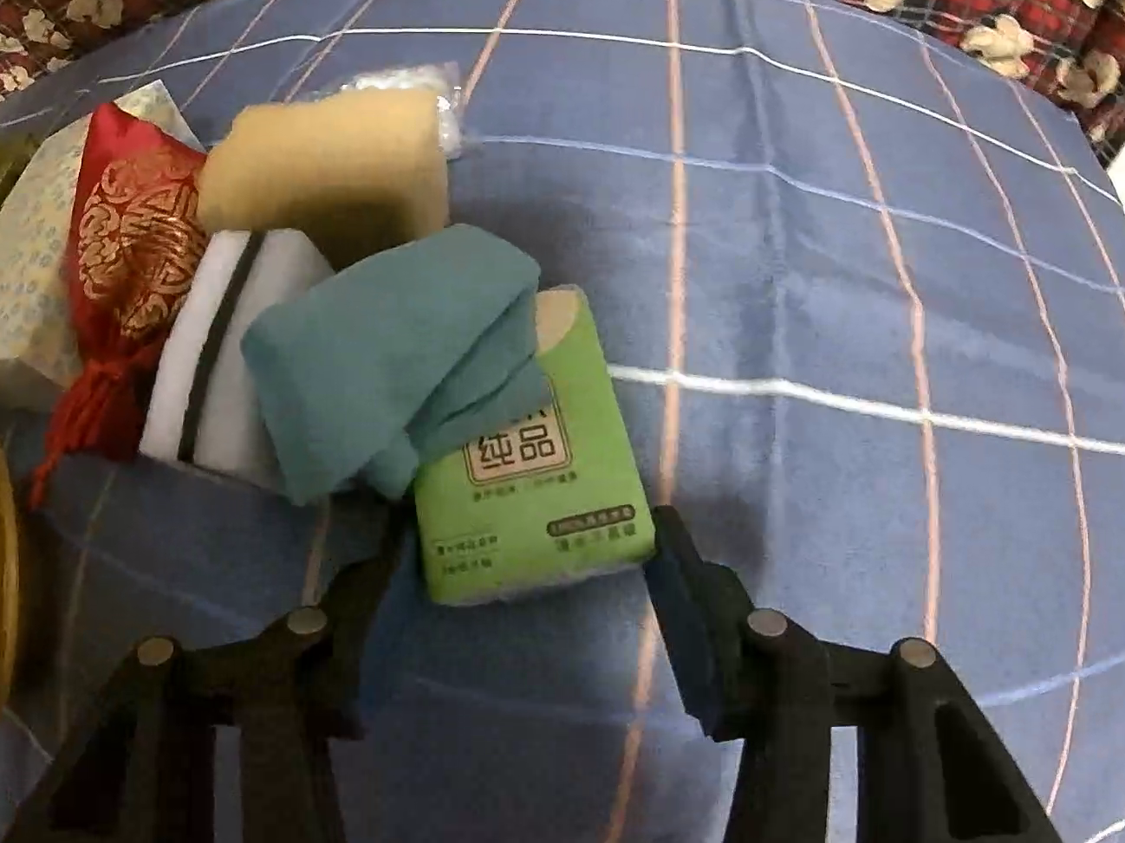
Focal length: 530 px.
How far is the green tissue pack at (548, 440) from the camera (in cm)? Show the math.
Actual size ≈ 4.6 cm
Opposite edges: (415, 480), (622, 419)
Size in pixels = sqrt((622 - 415)^2 + (480 - 419)^2) = 216 px
Distance = focal length * actual size / size in pixels = 530 * 4.6 / 216 = 11.3 cm
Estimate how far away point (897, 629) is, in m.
0.112
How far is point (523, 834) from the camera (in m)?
0.098
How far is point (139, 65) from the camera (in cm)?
26.6
